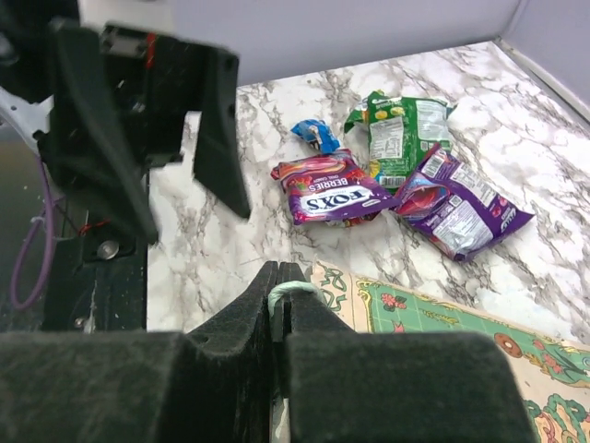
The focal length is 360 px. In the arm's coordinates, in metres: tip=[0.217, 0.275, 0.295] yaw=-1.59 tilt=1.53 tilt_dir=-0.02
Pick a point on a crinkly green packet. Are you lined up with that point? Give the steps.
Crinkly green packet: pixel (404, 125)
Going straight down, the gripper lands at: (300, 404)
Error right in the picture: about 0.155 m
Error up in the picture: about 0.332 m
Picture right, in the arm's axes = (cos(yaw), sin(yaw)) = (cos(-1.59), sin(-1.59)) = (-0.019, -1.000)
Picture up, in the arm's axes = (-sin(yaw), cos(yaw)) = (1.000, -0.019)
Move = error right * picture right + error up * picture up = 0.155 * (-0.019, -1.000) + 0.332 * (1.000, -0.019) = (0.329, -0.161) m
New position = tip + move = (0.217, 0.275) + (0.329, -0.161) = (0.546, 0.114) m
Distance to move = sqrt(0.329^2 + (-0.161)^2) = 0.366 m
Lined up (within 0.02 m)? 0.366 >= 0.02, so no
